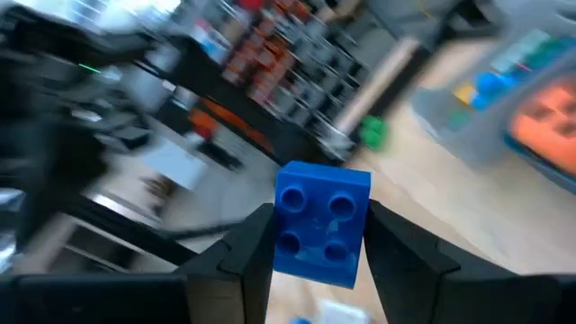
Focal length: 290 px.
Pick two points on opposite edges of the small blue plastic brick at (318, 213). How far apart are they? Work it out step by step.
True size: about 4.1 cm
Edges: (307, 278), (326, 167)
Size in pixels = sqrt((326 - 307)^2 + (278 - 167)^2) = 113 px
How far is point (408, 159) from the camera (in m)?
0.502
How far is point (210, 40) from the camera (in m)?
2.094
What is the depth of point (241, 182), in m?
4.200
